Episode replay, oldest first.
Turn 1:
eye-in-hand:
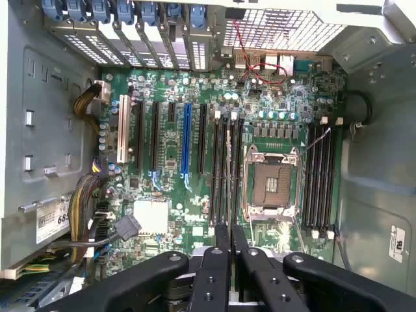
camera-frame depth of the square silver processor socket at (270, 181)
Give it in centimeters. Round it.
34
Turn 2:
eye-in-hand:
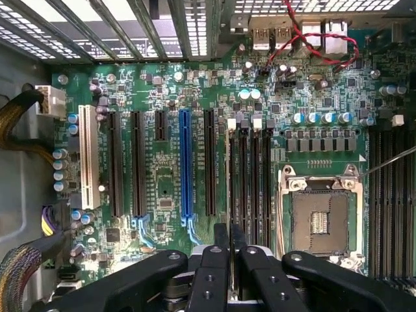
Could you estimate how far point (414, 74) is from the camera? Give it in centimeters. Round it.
22
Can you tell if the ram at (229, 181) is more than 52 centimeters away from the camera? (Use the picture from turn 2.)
No.
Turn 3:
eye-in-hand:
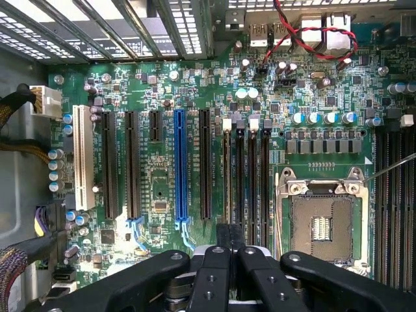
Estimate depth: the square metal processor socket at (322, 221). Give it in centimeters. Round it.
21
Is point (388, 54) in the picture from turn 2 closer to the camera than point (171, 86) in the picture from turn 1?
Yes.
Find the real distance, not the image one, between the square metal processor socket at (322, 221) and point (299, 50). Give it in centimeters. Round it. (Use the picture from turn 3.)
14
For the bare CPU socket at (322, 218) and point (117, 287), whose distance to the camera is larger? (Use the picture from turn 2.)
bare CPU socket at (322, 218)
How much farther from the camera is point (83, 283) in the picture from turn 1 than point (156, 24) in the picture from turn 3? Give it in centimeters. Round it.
8
